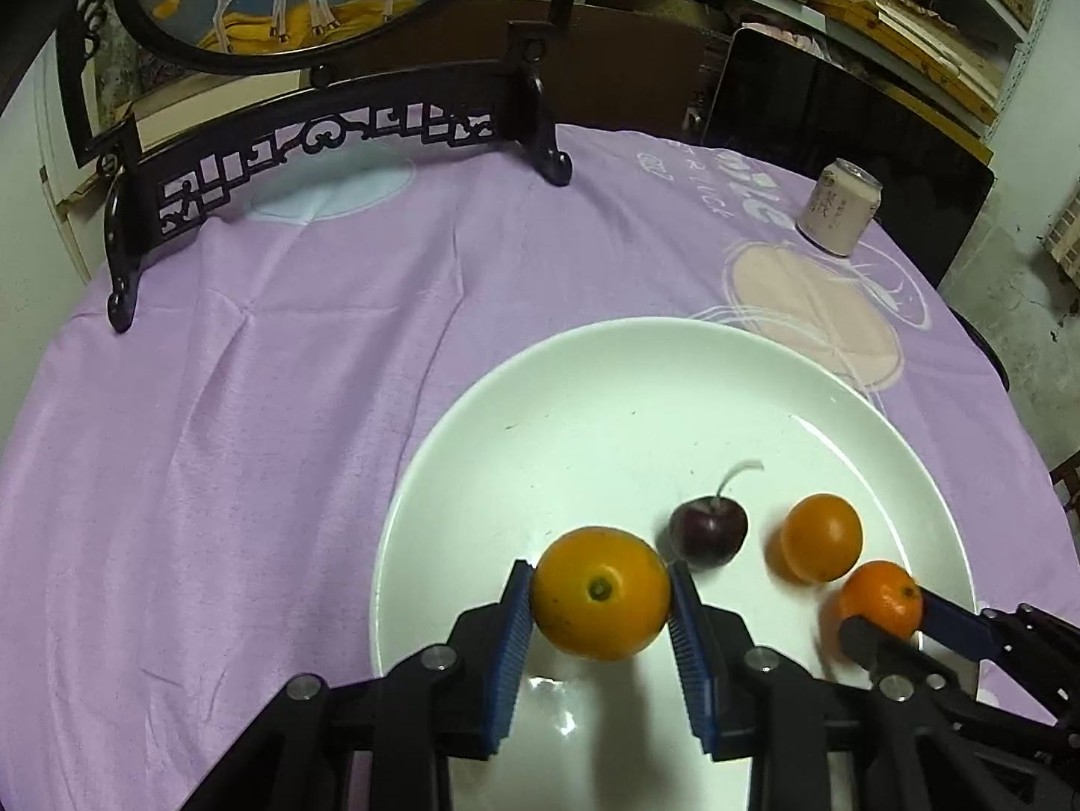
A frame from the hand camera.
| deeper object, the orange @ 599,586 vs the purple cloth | The purple cloth |
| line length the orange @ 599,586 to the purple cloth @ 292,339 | 213 millimeters |
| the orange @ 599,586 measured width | 32 millimeters |
